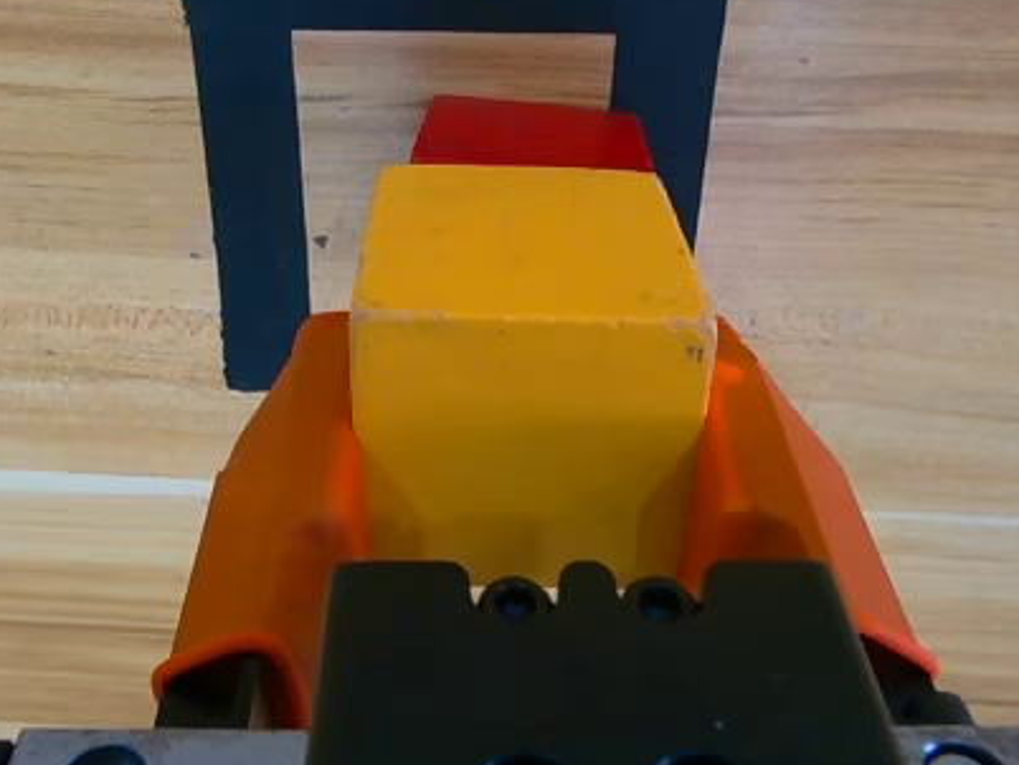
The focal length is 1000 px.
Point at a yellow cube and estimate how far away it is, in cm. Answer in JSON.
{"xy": [533, 325], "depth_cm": 10.7}
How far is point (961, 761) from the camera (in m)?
0.079
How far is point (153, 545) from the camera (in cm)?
25.2
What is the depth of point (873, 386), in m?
0.220
